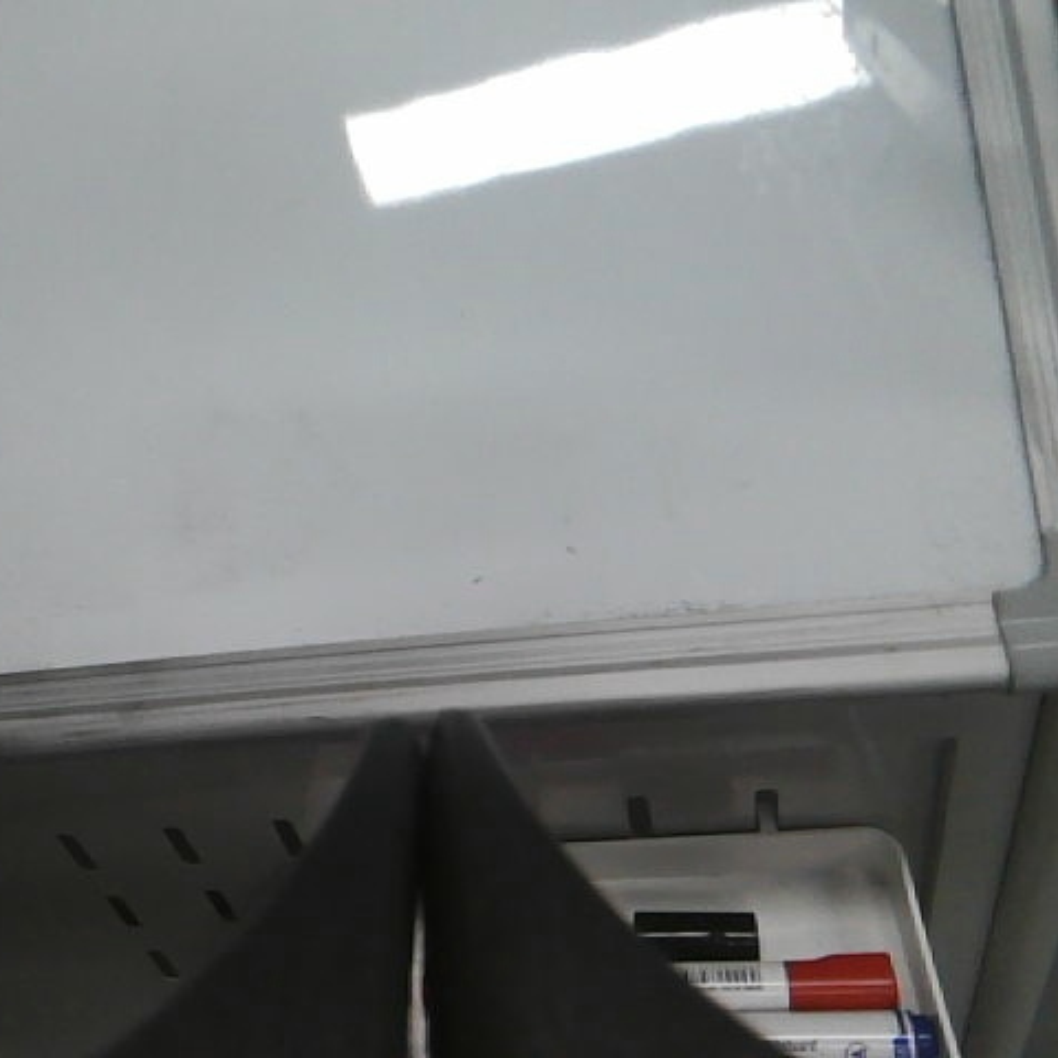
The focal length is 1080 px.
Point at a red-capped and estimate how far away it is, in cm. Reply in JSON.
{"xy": [838, 981], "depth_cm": 32.6}
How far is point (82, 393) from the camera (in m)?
0.268
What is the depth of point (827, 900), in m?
0.349
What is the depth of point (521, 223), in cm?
25.2
